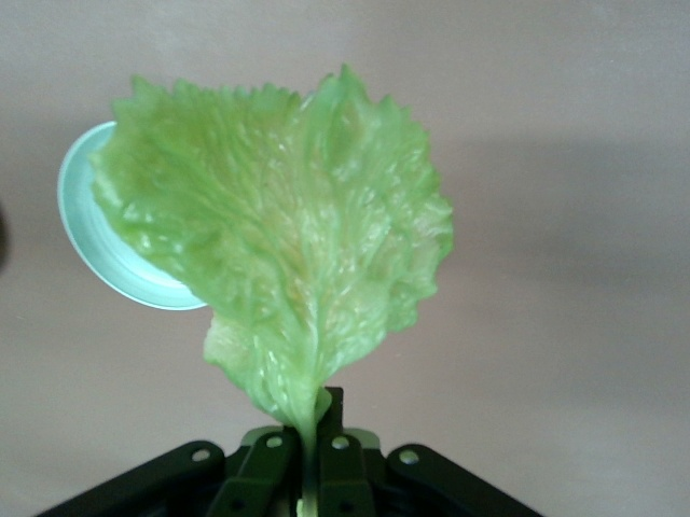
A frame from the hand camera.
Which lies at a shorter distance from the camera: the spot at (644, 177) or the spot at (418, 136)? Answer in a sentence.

Checking the spot at (644, 177) against the spot at (418, 136), the one with less depth is the spot at (418, 136).

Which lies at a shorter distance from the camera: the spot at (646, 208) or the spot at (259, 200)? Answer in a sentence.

Checking the spot at (646, 208) against the spot at (259, 200), the one with less depth is the spot at (259, 200).

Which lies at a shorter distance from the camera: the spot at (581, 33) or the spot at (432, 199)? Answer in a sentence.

Checking the spot at (581, 33) against the spot at (432, 199), the one with less depth is the spot at (432, 199).

